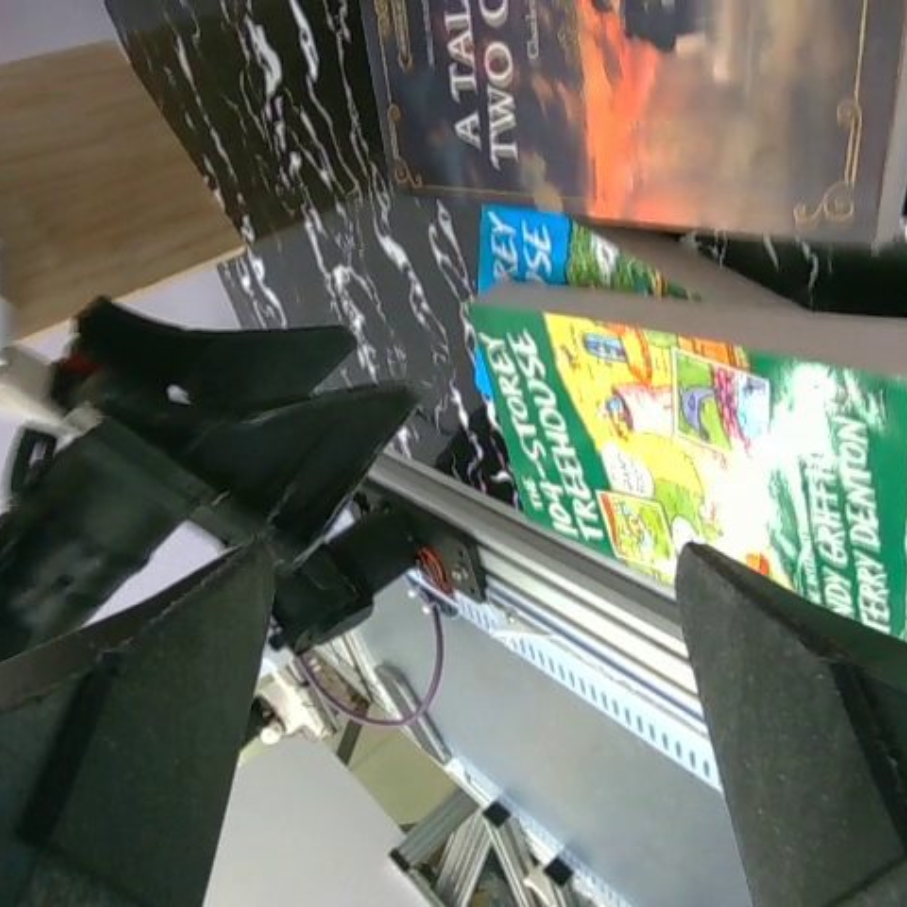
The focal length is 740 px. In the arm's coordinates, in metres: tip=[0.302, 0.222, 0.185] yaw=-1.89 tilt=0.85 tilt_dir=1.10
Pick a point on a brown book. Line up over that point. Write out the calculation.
Brown book: pixel (683, 114)
Spot straight below the gripper: (887, 265)
Gap right in the picture ≈ -0.065 m
Gap up in the picture ≈ 0.037 m
Picture right, in the arm's axes = (cos(yaw), sin(yaw)) = (cos(-1.89), sin(-1.89)) = (-0.314, -0.949)
Picture up, in the arm's axes = (-sin(yaw), cos(yaw)) = (0.949, -0.314)
Move = gap right * picture right + gap up * picture up = -0.065 * (-0.314, -0.949) + 0.037 * (0.949, -0.314) = (0.056, 0.050) m
New position = tip + move = (0.302, 0.222) + (0.056, 0.050) = (0.358, 0.272) m
Distance to move = sqrt(0.056^2 + 0.050^2) = 0.075 m
Lined up before moving (within 0.02 m)? 0.075 >= 0.02, so no
